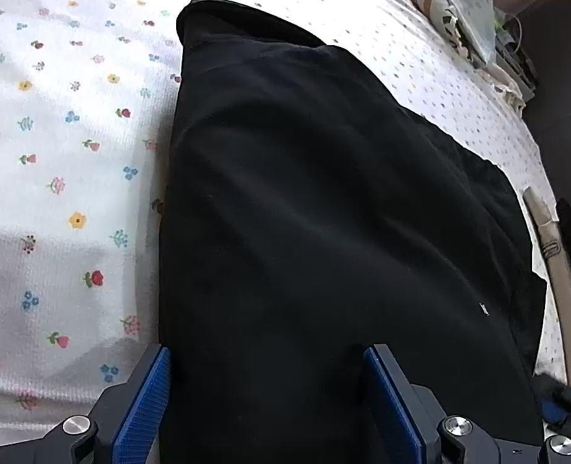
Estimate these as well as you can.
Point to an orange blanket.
This image doesn't seem to have an orange blanket in it.
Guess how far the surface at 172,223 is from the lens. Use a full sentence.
The depth of the surface at 172,223 is 13.6 centimeters.
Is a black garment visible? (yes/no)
yes
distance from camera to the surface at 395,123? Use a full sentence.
The estimated depth of the surface at 395,123 from the camera is 18.1 centimeters.
